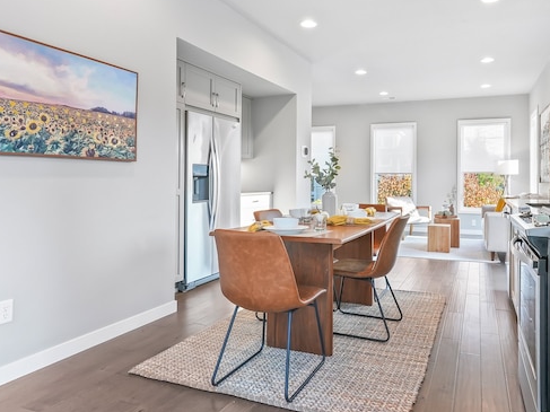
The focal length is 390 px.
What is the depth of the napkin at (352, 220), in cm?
276.3
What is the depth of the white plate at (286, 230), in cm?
230.6
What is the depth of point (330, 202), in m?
3.054
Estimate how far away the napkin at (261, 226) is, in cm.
240.8
